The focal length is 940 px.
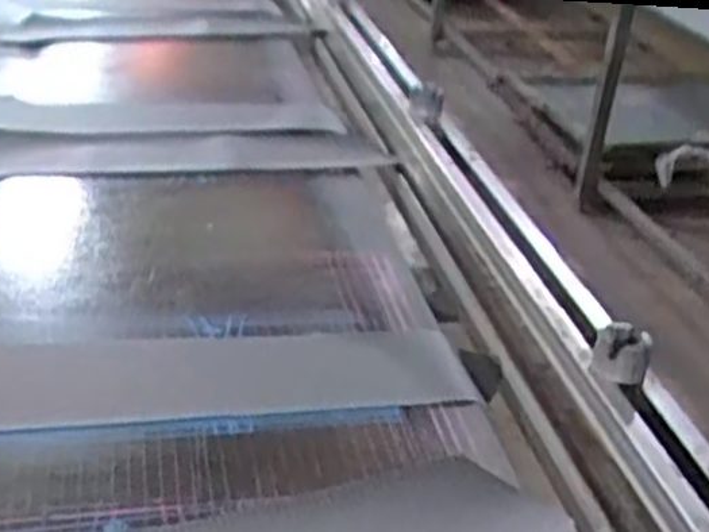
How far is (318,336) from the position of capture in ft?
2.408

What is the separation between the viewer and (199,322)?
75.0cm

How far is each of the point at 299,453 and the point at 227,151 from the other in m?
0.511

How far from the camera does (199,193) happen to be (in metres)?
0.957

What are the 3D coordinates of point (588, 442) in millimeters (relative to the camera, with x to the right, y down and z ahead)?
(160, 121, 647)

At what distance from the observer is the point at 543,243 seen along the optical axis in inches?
34.05

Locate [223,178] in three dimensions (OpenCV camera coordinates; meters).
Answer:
(-0.139, -0.092, 0.988)

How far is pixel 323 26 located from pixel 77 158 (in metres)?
0.789

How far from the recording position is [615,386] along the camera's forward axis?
66.2 cm

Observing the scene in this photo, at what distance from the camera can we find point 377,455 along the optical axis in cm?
62.1

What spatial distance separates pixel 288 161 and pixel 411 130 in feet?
0.598

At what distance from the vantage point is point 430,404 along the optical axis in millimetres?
670

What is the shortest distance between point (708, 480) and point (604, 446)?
0.074m

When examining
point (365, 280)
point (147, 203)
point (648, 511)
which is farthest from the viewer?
point (147, 203)

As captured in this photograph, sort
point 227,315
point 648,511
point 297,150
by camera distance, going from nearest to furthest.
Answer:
point 648,511, point 227,315, point 297,150

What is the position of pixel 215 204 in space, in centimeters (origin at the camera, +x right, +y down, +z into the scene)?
(-13.9, -6.1, 92.9)

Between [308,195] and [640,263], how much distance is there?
6.826 ft

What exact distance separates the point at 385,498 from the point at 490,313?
0.275 meters

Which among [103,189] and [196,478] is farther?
[103,189]

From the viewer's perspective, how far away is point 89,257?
0.815 metres

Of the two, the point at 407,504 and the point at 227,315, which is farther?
the point at 227,315

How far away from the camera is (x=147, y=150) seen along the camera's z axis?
1083 millimetres

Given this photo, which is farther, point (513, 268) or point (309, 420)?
point (513, 268)
